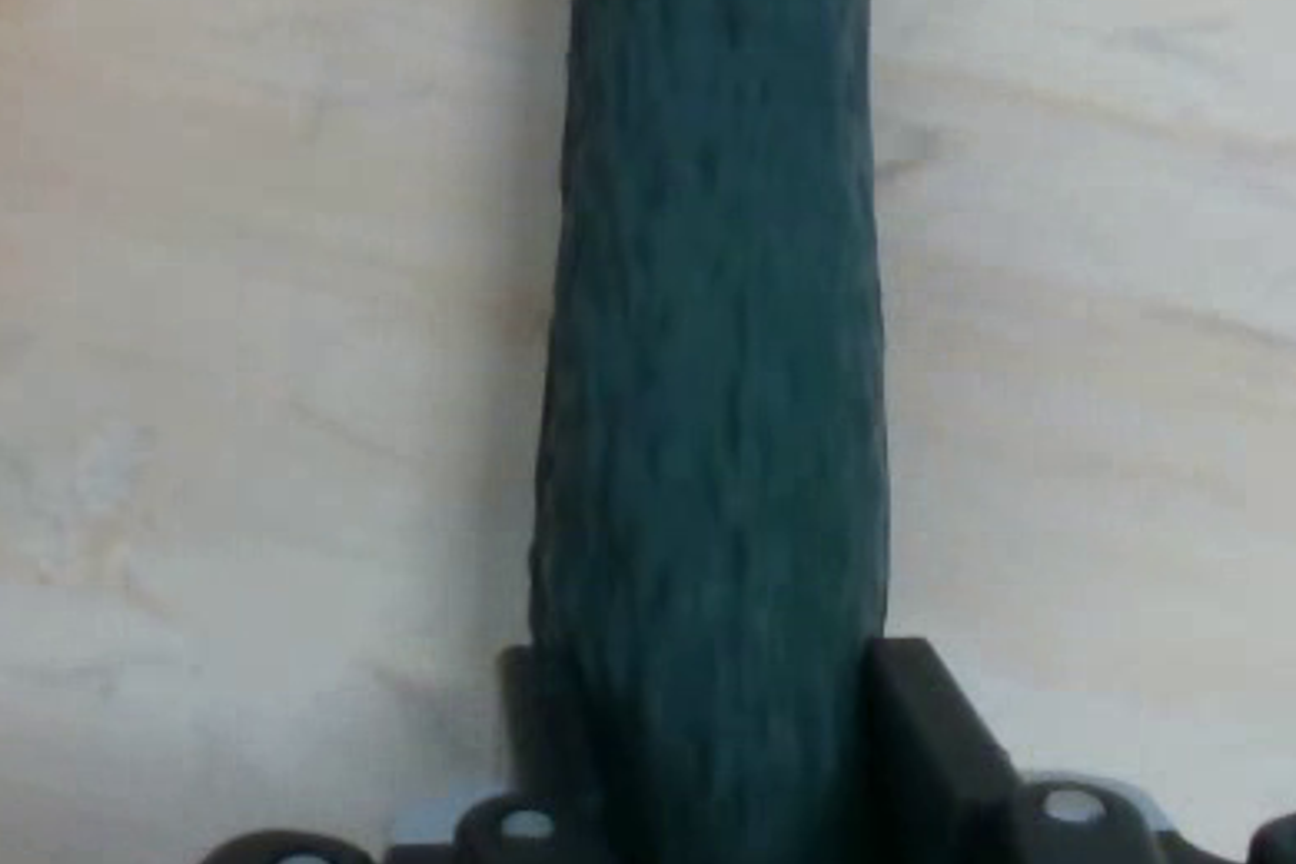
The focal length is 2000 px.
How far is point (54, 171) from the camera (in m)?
0.266
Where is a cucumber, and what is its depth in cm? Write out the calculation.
Pixel: (709, 563)
Opposite edges: (546, 403), (882, 398)
Apparent size = √((882 − 546)² + (403 − 398)²) = 336 px
True size ≈ 3.4 cm
Depth = focal length × true size ÷ apparent size = 2000 × 3.4 ÷ 336 = 20.2 cm
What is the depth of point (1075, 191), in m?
0.248
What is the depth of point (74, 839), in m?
0.239
